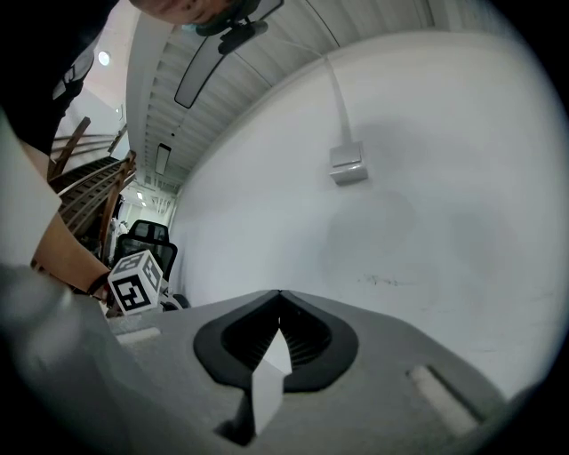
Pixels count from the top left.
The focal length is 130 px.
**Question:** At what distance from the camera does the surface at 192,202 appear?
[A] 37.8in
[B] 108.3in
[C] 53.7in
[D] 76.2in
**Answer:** C

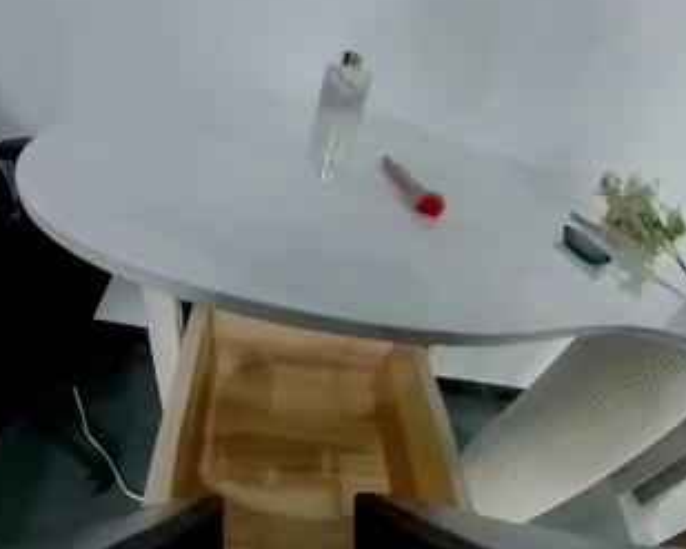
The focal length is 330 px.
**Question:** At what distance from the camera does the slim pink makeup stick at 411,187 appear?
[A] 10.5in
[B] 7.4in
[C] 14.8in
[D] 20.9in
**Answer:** A

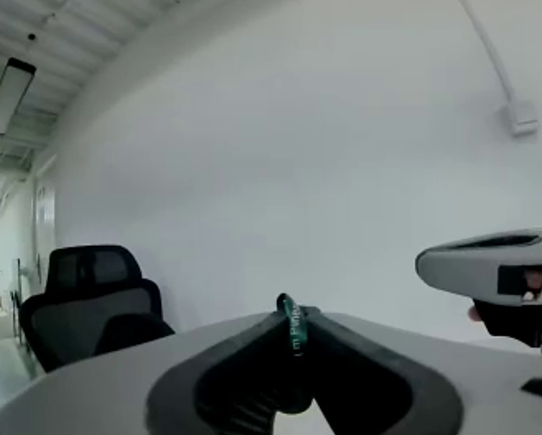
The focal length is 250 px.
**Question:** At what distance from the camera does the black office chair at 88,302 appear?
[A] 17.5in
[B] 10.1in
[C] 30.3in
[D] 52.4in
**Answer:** C

